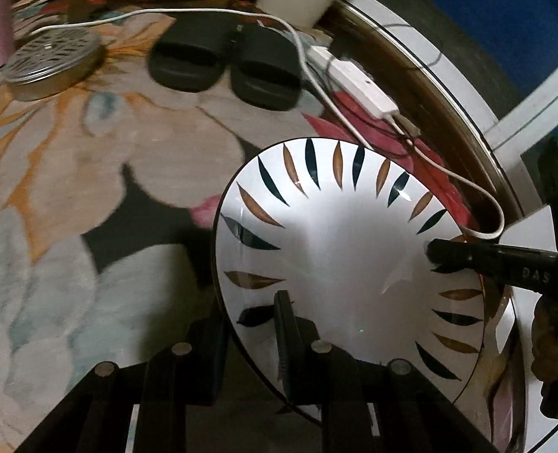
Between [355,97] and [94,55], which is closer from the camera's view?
[94,55]

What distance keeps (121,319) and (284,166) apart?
0.150m

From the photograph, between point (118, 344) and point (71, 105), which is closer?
point (118, 344)

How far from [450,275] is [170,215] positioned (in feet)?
0.736

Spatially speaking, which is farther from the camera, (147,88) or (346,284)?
(147,88)

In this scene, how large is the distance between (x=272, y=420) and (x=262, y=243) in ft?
0.436

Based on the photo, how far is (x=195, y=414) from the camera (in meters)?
0.135

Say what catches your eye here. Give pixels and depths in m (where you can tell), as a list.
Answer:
- floral rug (46,248): 0.133 m
- round metal grate (50,58)

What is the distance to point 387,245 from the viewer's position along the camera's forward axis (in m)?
0.190

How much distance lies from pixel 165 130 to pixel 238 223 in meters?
0.149

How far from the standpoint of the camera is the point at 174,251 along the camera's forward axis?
0.583ft

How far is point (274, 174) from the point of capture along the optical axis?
16.2 centimetres

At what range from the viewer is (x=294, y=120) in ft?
0.977

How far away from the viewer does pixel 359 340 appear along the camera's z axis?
0.491 ft

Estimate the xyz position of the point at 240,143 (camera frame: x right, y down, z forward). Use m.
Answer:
(-0.037, -0.082, 0.246)

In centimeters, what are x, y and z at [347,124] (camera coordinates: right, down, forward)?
(9.6, -13.8, 32.9)

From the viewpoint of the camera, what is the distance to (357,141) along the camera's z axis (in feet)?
1.100

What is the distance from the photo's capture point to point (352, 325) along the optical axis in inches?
6.04
